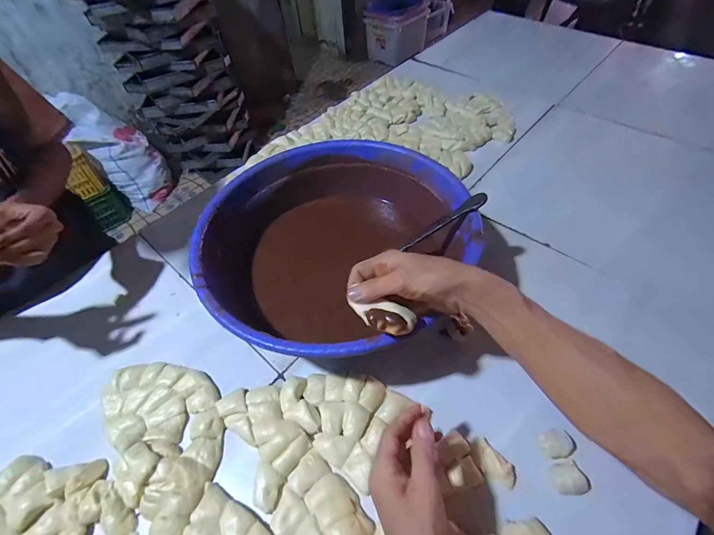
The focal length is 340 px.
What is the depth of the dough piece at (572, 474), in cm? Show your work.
Endpoints: (550, 478), (588, 478)
Physical size ≈ 4.5 cm
Size in the image = 588 - 550 = 38 px
Distance from the camera = focal length * physical size / size in the image = 340 * 4.5 / 38 = 40.3 cm
